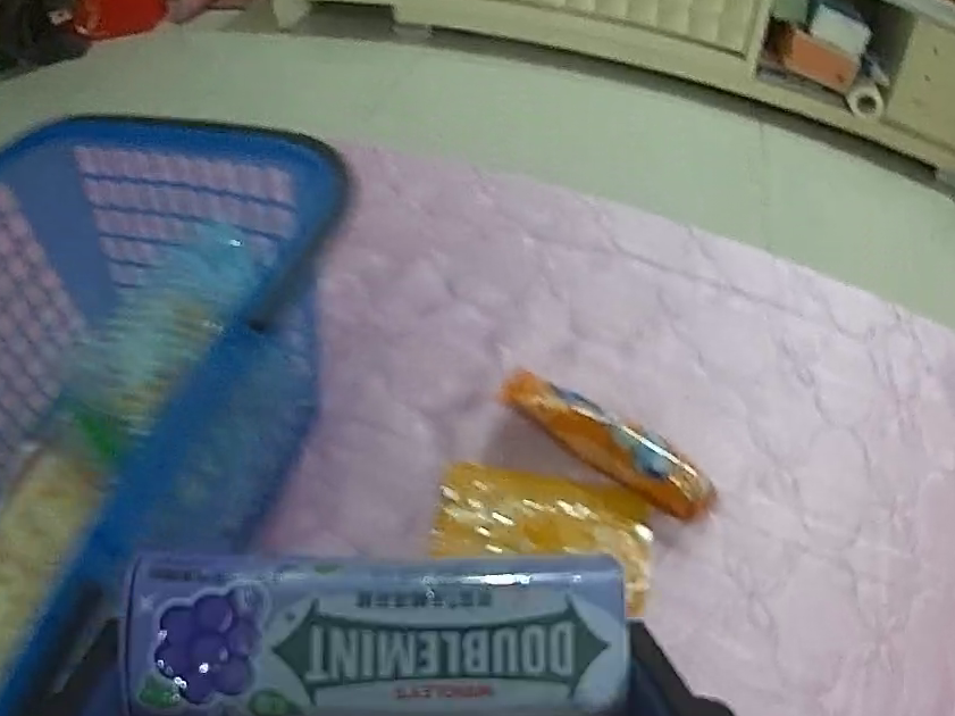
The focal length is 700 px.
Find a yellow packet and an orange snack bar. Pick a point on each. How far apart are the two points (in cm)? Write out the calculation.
Yellow packet: at (530, 525), depth ≈ 29.5 cm
Orange snack bar: at (611, 446), depth ≈ 28.9 cm
Offset across the image ≈ 4.9 cm
Depth offset = 29.5 - 28.9 = 0.6 cm
Distance = sqrt(offset across the image^2 + depth offset^2) = sqrt(4.9^2 + 0.6^2) = 4.9 cm
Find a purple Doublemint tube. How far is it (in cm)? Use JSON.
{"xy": [371, 648], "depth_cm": 10.1}
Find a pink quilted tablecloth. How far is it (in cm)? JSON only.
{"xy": [881, 581], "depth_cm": 26.6}
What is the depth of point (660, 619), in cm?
27.0
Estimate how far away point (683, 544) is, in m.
0.288
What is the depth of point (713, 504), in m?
0.297
